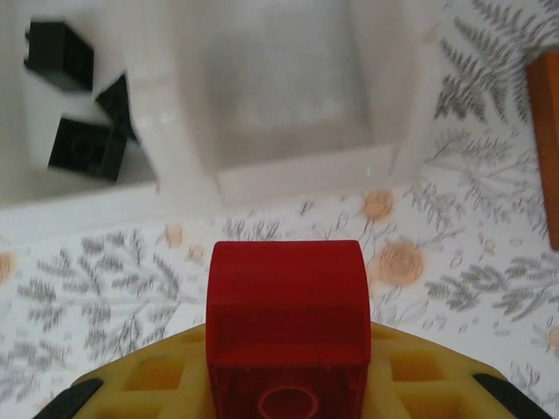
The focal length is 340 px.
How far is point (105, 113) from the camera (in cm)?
19.9
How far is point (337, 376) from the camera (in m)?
0.064
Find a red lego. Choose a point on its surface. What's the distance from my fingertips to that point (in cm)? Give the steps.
Where the fingertips would meet: at (286, 339), depth ≈ 9.3 cm
Red lego: at (288, 326), depth ≈ 6.3 cm
Forward = object depth − fingertip depth = 6.3 − 9.3 = -3.0 cm
Right of the fingertips ≈ 0.0 cm
Down from the fingertips ≈ -1.4 cm
Distance = √(forward² + right² + down²) = √((-3.0)² + 0.0² + (-1.4)²) = 3.3 cm
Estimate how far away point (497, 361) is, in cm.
20.5
